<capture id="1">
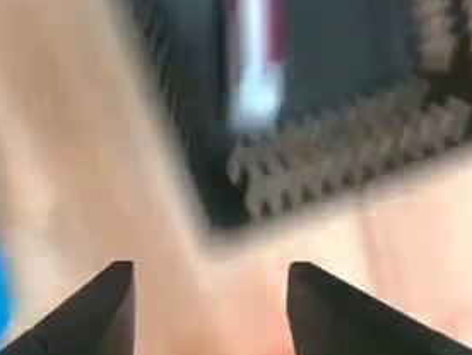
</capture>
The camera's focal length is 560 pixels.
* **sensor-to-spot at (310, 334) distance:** 9.4 cm
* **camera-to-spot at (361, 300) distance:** 8.9 cm
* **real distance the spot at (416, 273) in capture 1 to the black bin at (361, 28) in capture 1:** 11.1 cm
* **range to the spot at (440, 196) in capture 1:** 24.8 cm
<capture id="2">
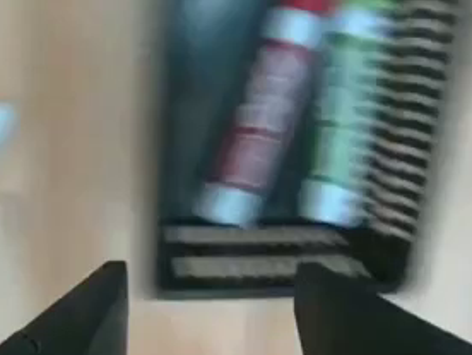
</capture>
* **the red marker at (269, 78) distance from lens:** 23.0 cm
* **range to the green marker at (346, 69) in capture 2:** 23.9 cm
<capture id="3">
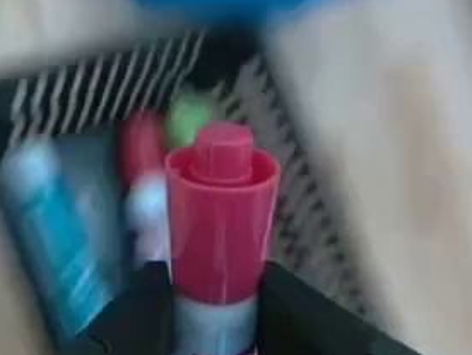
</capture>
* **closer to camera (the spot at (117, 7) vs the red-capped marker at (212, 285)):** the red-capped marker at (212, 285)
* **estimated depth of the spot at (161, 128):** 22.2 cm
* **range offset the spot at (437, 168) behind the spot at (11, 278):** 11.4 cm
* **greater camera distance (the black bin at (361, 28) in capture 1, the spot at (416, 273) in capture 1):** the spot at (416, 273) in capture 1
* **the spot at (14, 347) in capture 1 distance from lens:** 6.7 cm
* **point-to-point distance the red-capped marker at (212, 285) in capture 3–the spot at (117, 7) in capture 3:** 19.0 cm
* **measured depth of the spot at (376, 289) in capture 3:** 28.0 cm
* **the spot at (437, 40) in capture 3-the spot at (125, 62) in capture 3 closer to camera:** the spot at (125, 62) in capture 3
